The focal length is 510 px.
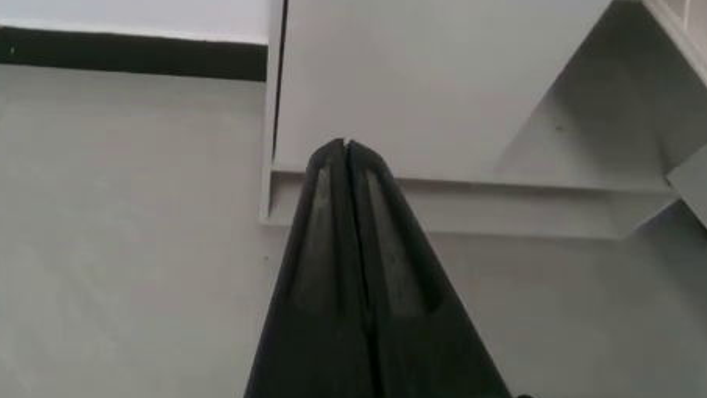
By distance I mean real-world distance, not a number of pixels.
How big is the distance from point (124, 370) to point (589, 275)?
1.848ft

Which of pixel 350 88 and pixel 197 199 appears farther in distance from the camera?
pixel 197 199

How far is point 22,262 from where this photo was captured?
21.08 inches

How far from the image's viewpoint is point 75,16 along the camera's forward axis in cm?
61.8

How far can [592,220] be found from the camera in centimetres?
69.4

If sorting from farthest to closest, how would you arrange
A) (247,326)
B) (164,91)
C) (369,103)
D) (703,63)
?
(164,91) > (247,326) > (369,103) > (703,63)

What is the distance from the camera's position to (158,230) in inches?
23.15

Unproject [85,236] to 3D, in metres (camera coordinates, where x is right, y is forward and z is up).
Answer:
(-0.312, 0.565, -0.044)

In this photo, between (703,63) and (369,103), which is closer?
(703,63)

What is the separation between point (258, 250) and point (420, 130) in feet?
0.82

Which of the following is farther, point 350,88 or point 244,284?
point 244,284

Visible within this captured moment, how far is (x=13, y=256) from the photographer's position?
53.7cm

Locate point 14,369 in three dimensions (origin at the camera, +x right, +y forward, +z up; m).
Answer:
(-0.340, 0.483, -0.172)

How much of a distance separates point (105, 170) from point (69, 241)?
0.10 metres

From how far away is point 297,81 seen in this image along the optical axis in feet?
1.33

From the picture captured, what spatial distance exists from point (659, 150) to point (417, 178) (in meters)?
0.29

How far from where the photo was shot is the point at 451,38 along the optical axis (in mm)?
387

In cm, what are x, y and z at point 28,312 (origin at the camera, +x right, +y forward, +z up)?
(-34.5, 51.2, -12.2)

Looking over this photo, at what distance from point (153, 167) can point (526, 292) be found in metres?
0.49

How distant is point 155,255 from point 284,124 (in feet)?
0.81

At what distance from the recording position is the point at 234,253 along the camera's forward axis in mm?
594

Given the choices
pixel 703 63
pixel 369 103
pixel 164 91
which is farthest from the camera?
pixel 164 91

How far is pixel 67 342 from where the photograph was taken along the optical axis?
1.660ft
